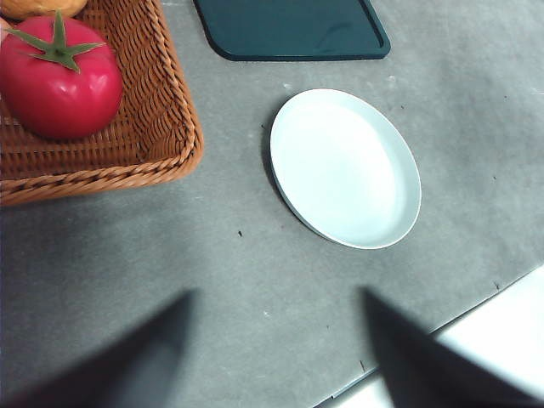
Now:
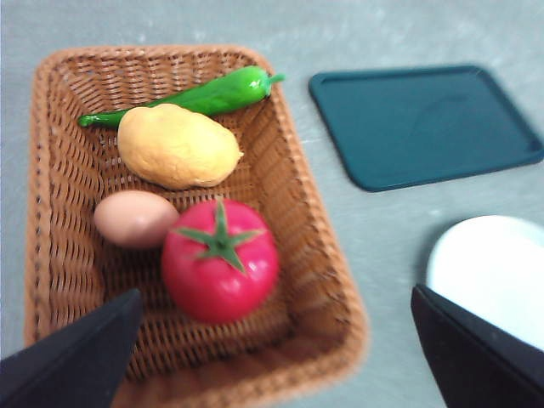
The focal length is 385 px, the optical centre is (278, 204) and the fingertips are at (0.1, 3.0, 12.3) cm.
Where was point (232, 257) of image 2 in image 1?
[69, 63]
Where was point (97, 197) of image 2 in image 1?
out of view
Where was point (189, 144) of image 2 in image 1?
out of view
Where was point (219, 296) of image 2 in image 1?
[55, 95]
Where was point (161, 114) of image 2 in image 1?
out of view
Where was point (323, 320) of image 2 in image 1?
[166, 142]
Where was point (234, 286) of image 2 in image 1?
[70, 89]
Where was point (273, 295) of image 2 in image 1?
[124, 131]
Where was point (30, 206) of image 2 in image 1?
out of view
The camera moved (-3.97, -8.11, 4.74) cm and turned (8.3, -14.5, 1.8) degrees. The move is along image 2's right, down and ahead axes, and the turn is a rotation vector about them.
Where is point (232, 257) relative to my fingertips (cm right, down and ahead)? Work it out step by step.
In image 1: (69, 63)
Lens distortion: small
With the camera's turn undone = (69, 63) rotated by (-8.3, 14.5, -1.8) degrees = (184, 138)
Shift in y = 138 − 257 = -119 px
Pixels from centre = 138 − 204 = -66 px
Depth = (focal length × move down − pixels from centre × move ahead) / shift = (385 × (-8.11) − (-66) × 4.74) / (-119) = (-3122.35 − (-312.84)) / (-119) = -2809.51 / (-119) = 23.6 cm
Right of the camera = (x − centre x) × depth / focal length = (232 − 278) × 23.6 / 385 = -2.8 cm
Down from the camera = (y − centre y) × depth / focal length = (257 − 204) × 23.6 / 385 = 3.2 cm
From the fingertips = (right, down, depth) − fingertips = (-2.8, 3.2, 23.6) − (0.1, 3.0, 12.3) = (-2.9, 0.2, 11.3) cm
Between the fingers? no
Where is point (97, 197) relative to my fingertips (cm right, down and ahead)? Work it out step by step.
In image 1: out of view, so can't triangulate
Estimated depth ≈ 30.8 cm
Right of the camera = (x − centre x) × depth / focal length = (97 − 278) × 30.8 / 385 = -14.5 cm
Down from the camera = (y − centre y) × depth / focal length = (197 − 204) × 30.8 / 385 = -0.6 cm
From the fingertips = (right, down, depth) − fingertips = (-14.5, -0.6, 30.8) − (0.1, 3.0, 12.3) = (-14.6, -3.6, 18.5) cm
Between the fingers? no
